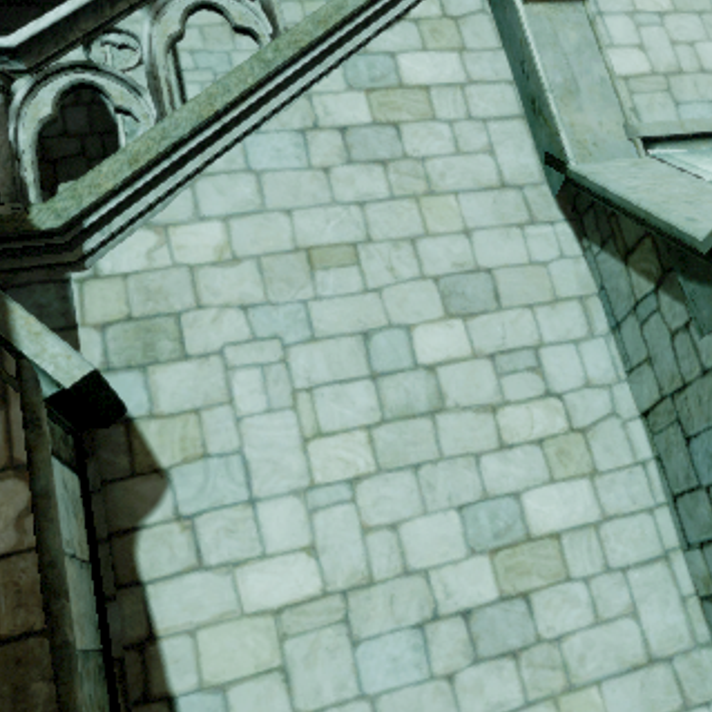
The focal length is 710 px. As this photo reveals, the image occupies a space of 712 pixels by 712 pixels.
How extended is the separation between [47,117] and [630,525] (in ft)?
15.8

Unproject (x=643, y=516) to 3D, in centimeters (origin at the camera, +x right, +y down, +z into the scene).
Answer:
(202, 113, 465)

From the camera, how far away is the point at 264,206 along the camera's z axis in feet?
17.6

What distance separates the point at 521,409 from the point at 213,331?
213 cm

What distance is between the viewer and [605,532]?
15.1ft

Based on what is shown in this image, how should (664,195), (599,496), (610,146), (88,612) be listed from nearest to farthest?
(88,612) < (664,195) < (599,496) < (610,146)

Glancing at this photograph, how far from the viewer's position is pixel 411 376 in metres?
4.95

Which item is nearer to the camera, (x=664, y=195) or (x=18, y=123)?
(x=664, y=195)

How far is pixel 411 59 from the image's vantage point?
235 inches

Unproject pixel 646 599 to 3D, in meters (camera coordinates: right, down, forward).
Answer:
(1.96, 1.65, 4.44)

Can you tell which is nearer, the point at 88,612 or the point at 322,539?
the point at 88,612

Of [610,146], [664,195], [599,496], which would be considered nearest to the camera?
[664,195]

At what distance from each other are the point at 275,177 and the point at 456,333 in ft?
5.64

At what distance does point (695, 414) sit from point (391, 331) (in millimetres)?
2123

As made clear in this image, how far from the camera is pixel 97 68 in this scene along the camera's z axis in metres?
5.55

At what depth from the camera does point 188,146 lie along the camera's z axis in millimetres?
5350

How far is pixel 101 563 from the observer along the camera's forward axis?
4.42 meters

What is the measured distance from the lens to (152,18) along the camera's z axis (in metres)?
5.74

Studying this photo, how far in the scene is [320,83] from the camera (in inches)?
228

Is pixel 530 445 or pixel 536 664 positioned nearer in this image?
pixel 536 664

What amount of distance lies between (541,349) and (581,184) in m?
1.22

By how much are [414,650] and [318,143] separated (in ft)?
12.0

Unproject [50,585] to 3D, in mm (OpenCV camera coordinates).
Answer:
(-1410, 1116, 3680)
